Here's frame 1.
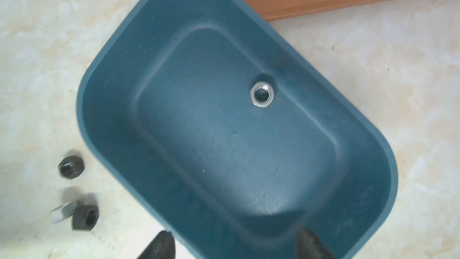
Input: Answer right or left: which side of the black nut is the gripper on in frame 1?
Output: right
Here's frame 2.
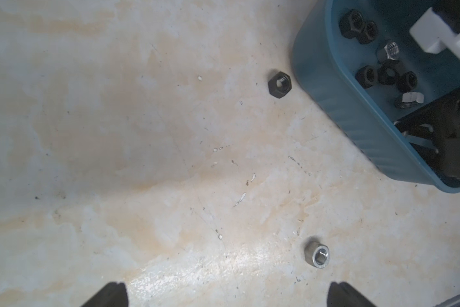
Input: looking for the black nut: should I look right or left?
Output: right
